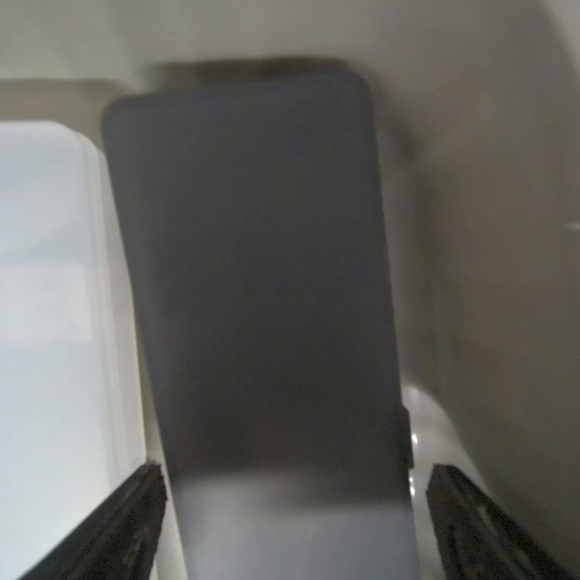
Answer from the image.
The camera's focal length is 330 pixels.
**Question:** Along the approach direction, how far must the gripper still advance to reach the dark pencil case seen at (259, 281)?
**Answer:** ~14 mm.

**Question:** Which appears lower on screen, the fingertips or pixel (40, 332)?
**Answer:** The fingertips.

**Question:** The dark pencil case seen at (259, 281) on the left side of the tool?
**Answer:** Yes.

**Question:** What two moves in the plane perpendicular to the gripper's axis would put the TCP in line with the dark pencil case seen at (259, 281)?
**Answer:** Left 10 mm, up 52 mm.

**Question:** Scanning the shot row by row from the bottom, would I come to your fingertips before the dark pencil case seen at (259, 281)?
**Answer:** Yes.

